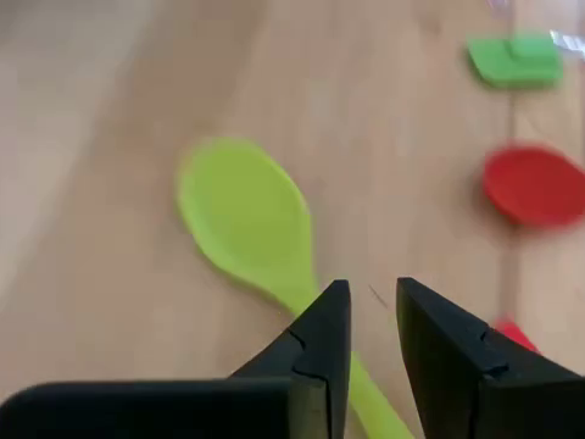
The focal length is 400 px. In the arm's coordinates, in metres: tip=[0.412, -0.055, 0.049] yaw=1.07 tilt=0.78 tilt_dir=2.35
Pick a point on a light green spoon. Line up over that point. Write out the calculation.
Light green spoon: at (240, 201)
Spot straight below the gripper: (323, 319)
Offset right in the picture ≈ -0.036 m
Offset up in the picture ≈ 0.044 m
Picture right, in the arm's axes = (cos(yaw), sin(yaw)) = (cos(1.07), sin(1.07)) = (0.480, 0.877)
Picture up, in the arm's axes = (-sin(yaw), cos(yaw)) = (-0.877, 0.480)
Move = offset right * picture right + offset up * picture up = -0.036 * (0.480, 0.877) + 0.044 * (-0.877, 0.480) = (-0.056, -0.010) m
Goal = tip + move = (0.412, -0.055) + (-0.056, -0.010) = (0.356, -0.065) m
Distance to move = sqrt((-0.056)^2 + (-0.010)^2) = 0.057 m
Lined up before moving (within 0.02 m)? 0.057 >= 0.02, so no
